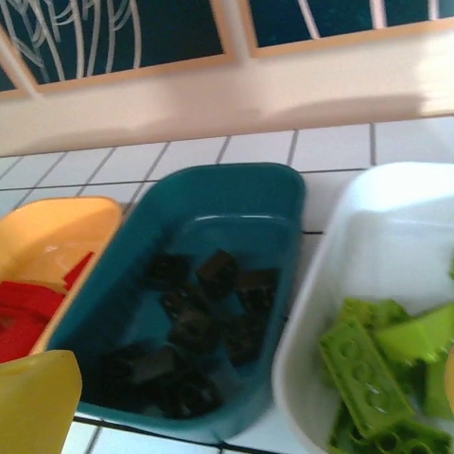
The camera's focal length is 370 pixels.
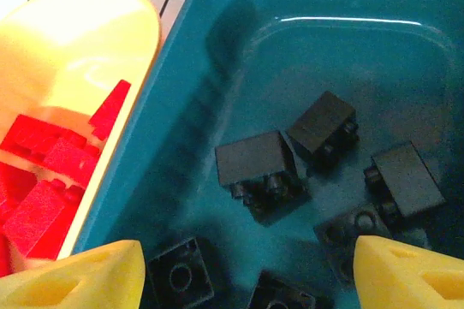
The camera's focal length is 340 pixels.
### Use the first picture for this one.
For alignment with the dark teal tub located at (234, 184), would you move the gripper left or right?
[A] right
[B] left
B

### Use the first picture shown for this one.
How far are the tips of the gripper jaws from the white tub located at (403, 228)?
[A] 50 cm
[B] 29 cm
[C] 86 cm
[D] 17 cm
B

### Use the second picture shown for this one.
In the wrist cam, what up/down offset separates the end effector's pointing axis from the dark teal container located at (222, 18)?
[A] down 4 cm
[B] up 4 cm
B

